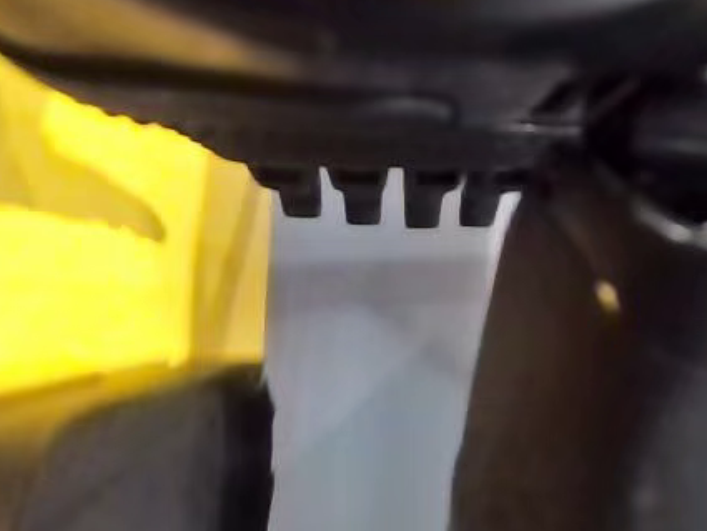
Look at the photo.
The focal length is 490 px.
Seen from the camera, of pixel (613, 426) and pixel (25, 498) the further one is pixel (25, 498).
Along the camera's viewing axis, pixel (536, 510) is 55 mm out.
Between pixel (661, 325) and pixel (318, 150), the one that comes first in depth is pixel (661, 325).
From the lens, pixel (676, 222) is about 41 mm away.
The distance from the camera to pixel (461, 133) is 58 mm.
